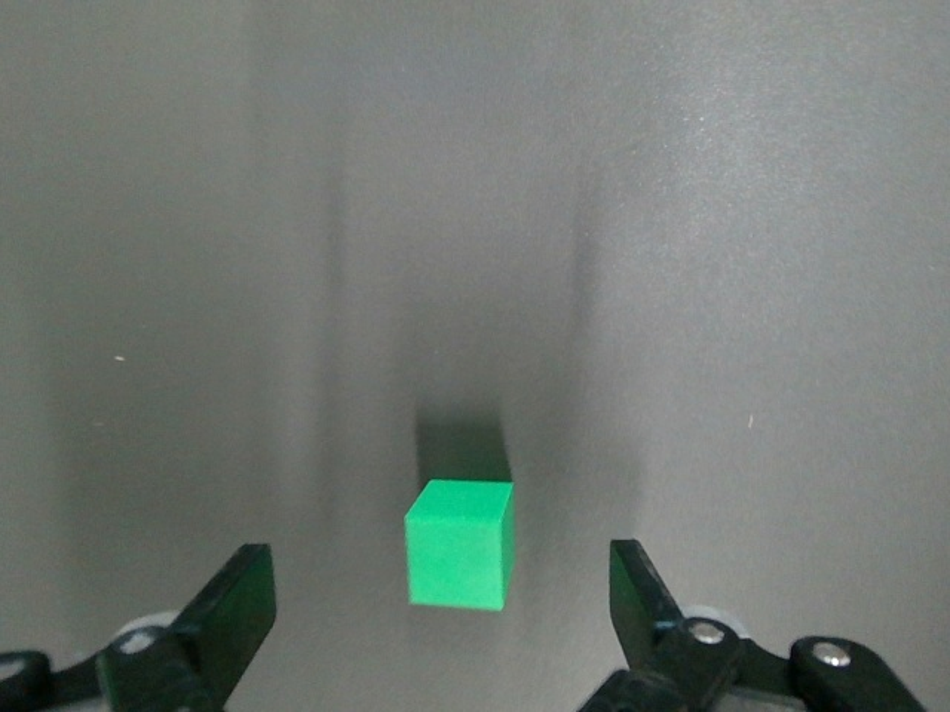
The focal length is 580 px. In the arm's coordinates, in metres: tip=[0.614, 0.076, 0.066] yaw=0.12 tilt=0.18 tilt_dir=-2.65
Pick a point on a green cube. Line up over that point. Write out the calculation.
Green cube: pixel (462, 545)
Where the gripper would land: (466, 528)
Error right in the image ≈ -0.002 m
Error up in the image ≈ -0.006 m
Image right, in the arm's axes = (cos(yaw), sin(yaw)) = (cos(0.12), sin(0.12)) = (0.993, 0.120)
Image up, in the arm's axes = (-sin(yaw), cos(yaw)) = (-0.120, 0.993)
Move = error right × image right + error up × image up = -0.002 × (0.993, 0.120) + (-0.006) × (-0.120, 0.993) = (-0.001, -0.006) m
Target = tip + move = (0.614, 0.076) + (-0.001, -0.006) = (0.613, 0.070) m
Length of the move = √((-0.001)² + (-0.006)²) = 0.006 m
Lined up before the move (within 0.02 m)? 0.006 < 0.02, so yes
